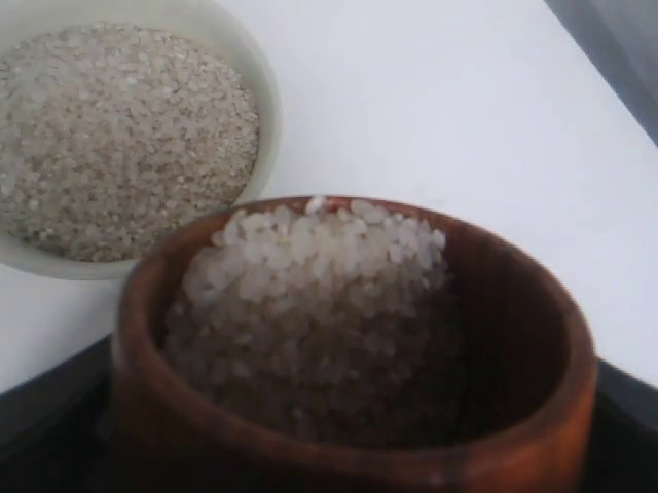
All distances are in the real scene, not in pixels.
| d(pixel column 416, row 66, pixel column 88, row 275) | 0.192 meters |
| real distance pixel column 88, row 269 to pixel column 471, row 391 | 0.129 meters |
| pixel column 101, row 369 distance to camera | 0.083 meters |
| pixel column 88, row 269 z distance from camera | 0.171 meters |
